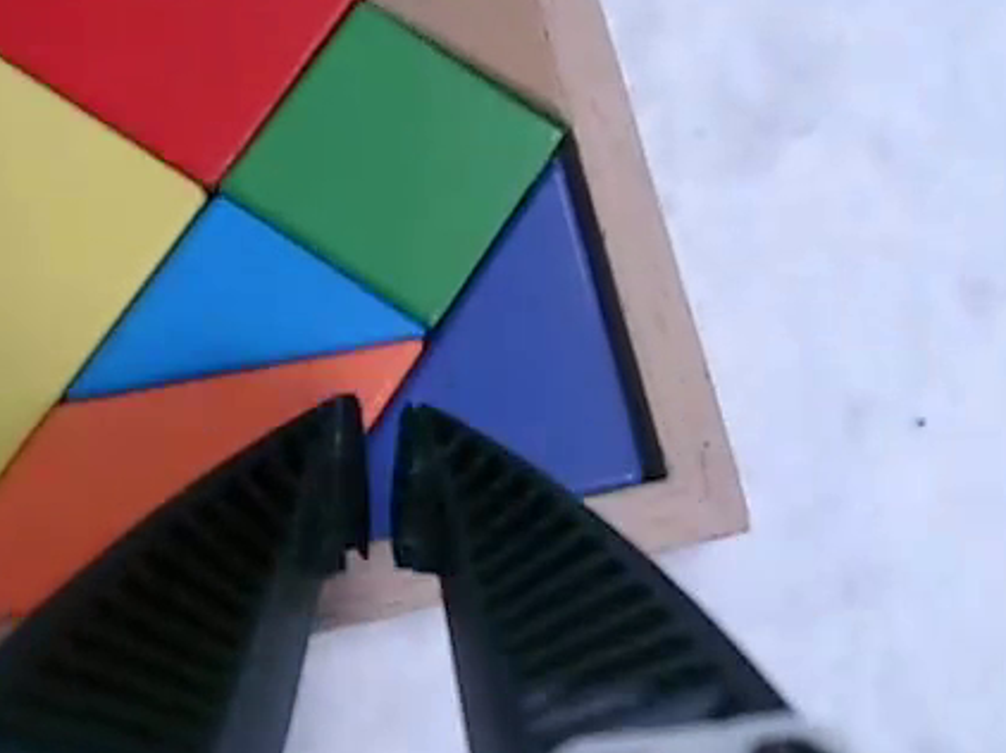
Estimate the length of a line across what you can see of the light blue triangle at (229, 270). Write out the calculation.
True span: about 2.3 cm
Opposite edges: (217, 199), (247, 368)
Apparent span = sqrt((247 - 217)^2 + (368 - 199)^2) = 172 px
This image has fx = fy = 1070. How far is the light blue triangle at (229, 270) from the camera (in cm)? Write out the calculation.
Distance = focal length * true span / apparent span = 1070 * 2.3 / 172 = 14.3 cm
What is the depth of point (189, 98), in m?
0.148
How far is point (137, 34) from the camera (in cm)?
15.0
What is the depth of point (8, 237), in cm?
14.2
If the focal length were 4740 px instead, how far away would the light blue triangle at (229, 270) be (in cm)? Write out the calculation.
Distance = focal length * true span / apparent span = 4740 * 2.3 / 172 = 63.4 cm
